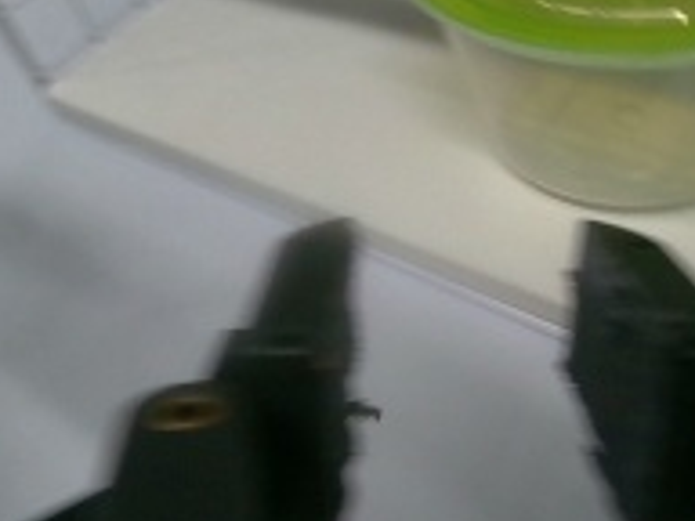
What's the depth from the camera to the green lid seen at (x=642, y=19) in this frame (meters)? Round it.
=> 0.15 meters
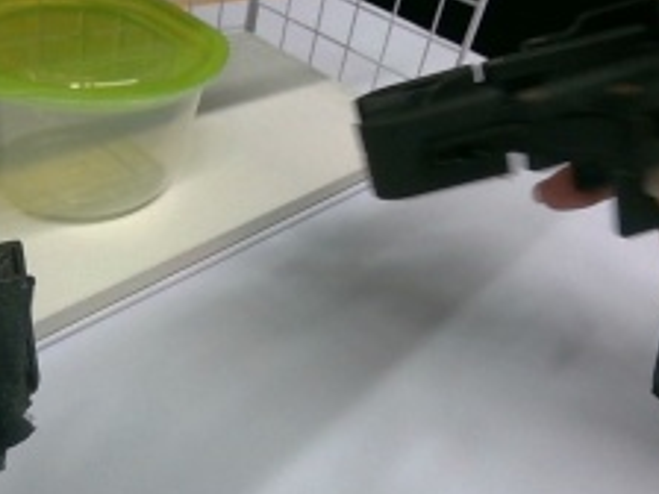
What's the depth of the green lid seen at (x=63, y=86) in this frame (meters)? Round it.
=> 0.19 meters
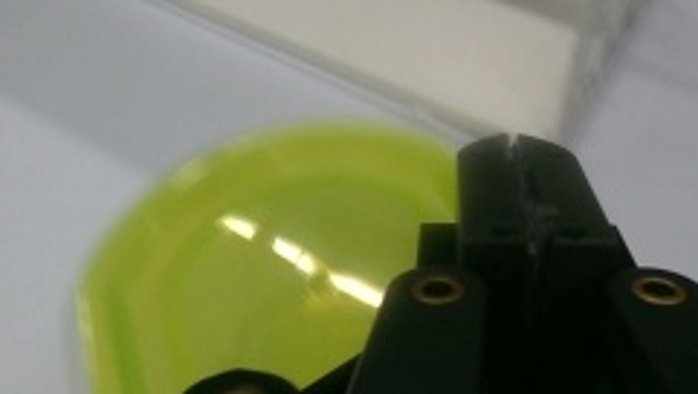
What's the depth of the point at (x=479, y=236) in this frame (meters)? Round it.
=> 0.08 meters
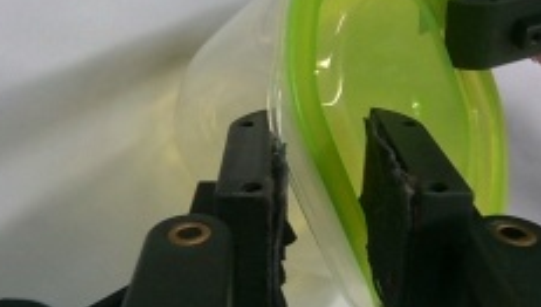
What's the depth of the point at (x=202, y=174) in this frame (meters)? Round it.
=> 0.17 meters
